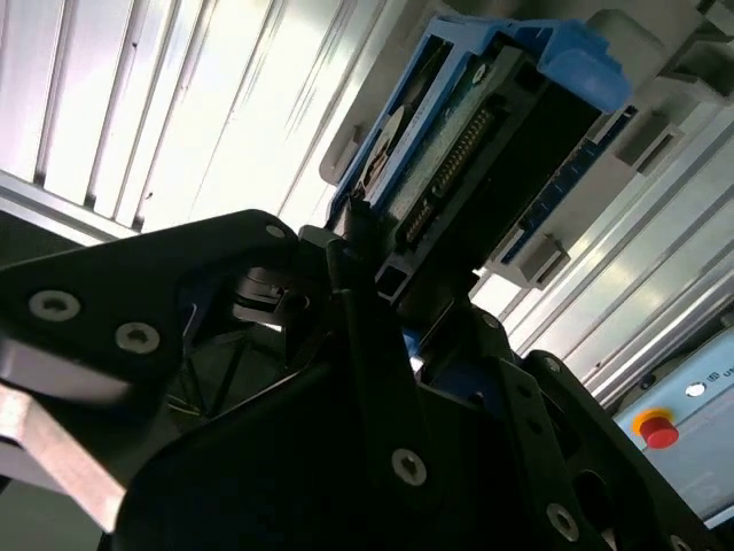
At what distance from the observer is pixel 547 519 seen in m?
0.07

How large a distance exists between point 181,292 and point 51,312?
0.072 feet

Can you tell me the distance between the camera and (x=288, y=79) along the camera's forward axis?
0.32 metres

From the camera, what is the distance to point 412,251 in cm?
12.3

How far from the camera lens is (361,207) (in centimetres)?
15.5

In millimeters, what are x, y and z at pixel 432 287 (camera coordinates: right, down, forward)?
(19, 4, 126)

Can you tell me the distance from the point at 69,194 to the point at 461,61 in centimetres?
35.6

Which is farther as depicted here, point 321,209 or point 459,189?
point 321,209

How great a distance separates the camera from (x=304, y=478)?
0.210 feet

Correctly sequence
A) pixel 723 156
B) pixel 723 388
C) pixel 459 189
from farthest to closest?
pixel 723 388
pixel 723 156
pixel 459 189

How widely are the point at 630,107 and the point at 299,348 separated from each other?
29.4 cm

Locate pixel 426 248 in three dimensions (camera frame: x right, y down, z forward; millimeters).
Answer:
(16, -7, 120)

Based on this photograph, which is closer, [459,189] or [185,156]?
[459,189]

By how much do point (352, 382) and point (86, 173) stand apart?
36.9cm

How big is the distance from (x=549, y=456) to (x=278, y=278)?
2.66 inches

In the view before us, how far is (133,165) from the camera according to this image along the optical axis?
35.4cm

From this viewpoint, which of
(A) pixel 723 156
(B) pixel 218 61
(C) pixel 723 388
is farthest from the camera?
(C) pixel 723 388

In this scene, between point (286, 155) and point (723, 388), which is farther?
point (723, 388)

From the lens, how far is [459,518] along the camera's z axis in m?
0.07

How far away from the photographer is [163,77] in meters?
0.32

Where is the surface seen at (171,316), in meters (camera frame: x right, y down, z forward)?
(-0.032, 0.007, 0.074)

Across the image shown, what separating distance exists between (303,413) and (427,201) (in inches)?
2.62

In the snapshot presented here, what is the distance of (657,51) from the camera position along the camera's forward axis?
292 mm
